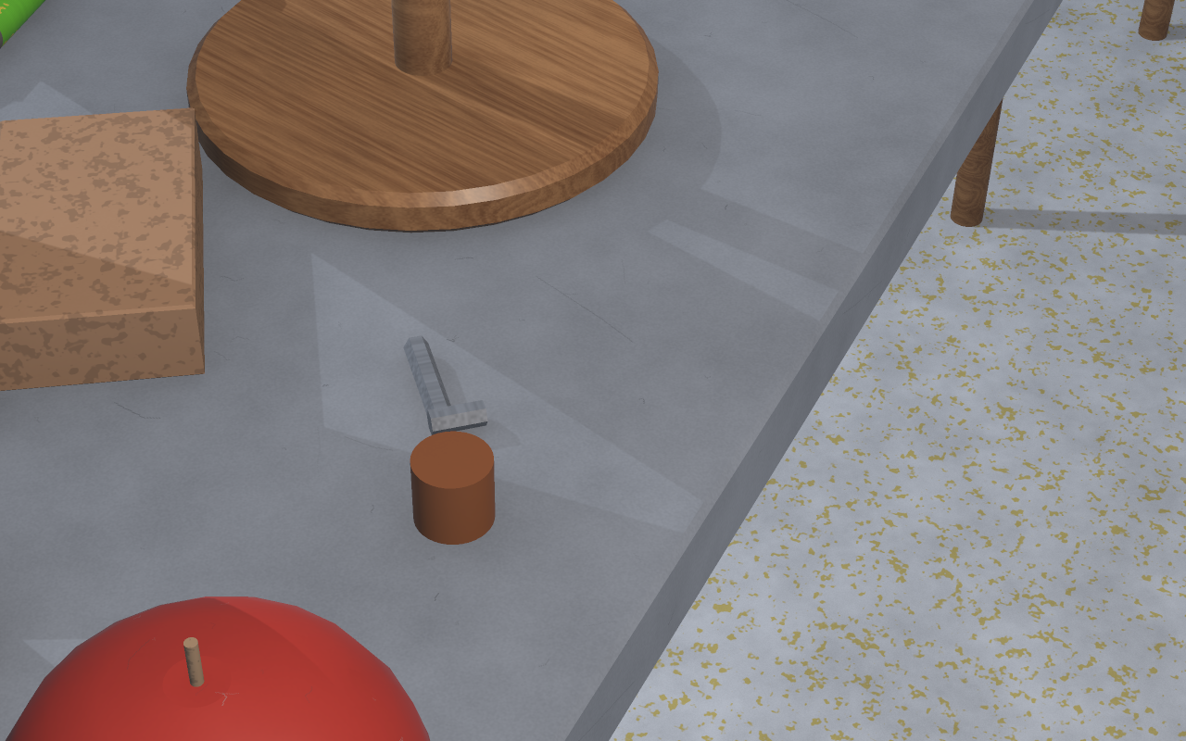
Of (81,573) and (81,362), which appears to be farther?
(81,362)

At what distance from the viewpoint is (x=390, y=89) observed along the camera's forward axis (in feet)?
2.063

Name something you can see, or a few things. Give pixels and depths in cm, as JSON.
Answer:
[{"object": "cap", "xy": [453, 487], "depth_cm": 49.1}]

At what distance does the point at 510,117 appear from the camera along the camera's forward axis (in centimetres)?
61.8

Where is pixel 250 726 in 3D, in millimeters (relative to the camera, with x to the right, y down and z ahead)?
(-60, 62, 364)

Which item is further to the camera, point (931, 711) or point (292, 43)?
point (931, 711)

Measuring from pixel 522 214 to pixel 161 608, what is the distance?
23.4 centimetres

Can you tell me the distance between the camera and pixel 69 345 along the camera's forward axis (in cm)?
53.6

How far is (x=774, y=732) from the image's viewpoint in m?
1.380

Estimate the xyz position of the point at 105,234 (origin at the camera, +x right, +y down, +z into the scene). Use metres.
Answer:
(-0.130, -0.036, 0.556)

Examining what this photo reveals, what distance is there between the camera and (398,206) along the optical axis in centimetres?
58.9

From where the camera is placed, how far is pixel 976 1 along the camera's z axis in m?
0.700

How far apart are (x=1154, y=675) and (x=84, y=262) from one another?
1.042 metres

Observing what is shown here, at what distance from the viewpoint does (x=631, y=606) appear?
0.490 m

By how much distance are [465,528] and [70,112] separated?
0.225m

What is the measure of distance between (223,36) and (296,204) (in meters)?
0.082

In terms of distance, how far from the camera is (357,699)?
1.238 feet

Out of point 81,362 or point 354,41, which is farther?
point 354,41
